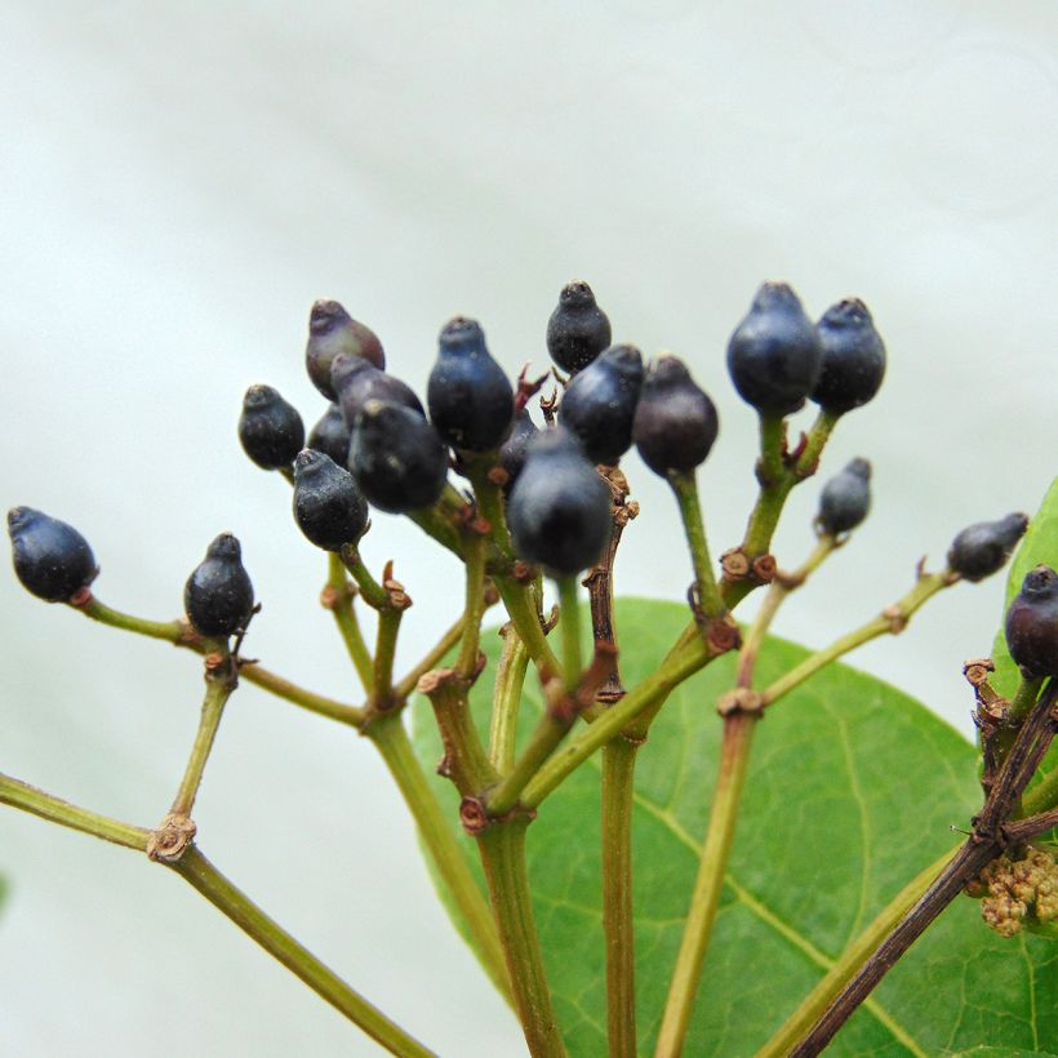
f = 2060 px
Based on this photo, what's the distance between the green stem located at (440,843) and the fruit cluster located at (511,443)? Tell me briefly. Around 32 mm.
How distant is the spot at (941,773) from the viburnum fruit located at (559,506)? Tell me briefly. They're about 74 mm apart.
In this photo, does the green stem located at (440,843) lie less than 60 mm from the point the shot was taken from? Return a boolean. False
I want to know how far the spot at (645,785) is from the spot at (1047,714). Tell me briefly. 62 mm or so.
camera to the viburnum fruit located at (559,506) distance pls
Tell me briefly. 98 mm.
